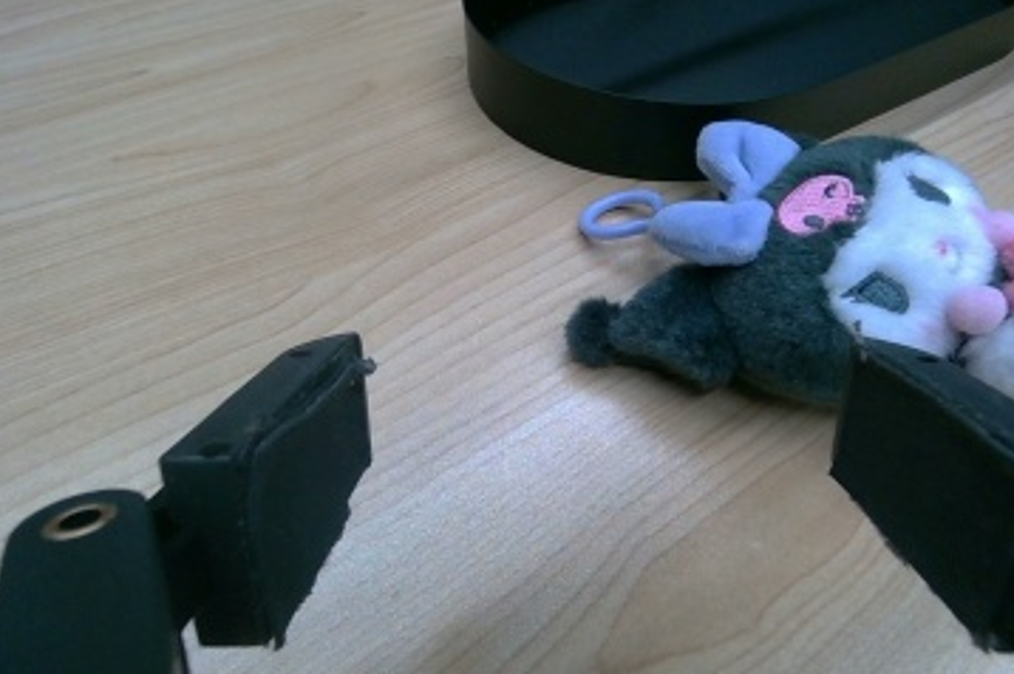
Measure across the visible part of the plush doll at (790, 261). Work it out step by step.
True size ≈ 10.4 cm
Endpoints: (588, 234), (978, 287)
Size in pixels = sqrt((978 - 588)^2 + (287 - 234)^2) = 394 px
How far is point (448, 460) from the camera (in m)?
0.15
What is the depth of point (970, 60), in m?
0.26
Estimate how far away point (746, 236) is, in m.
0.14
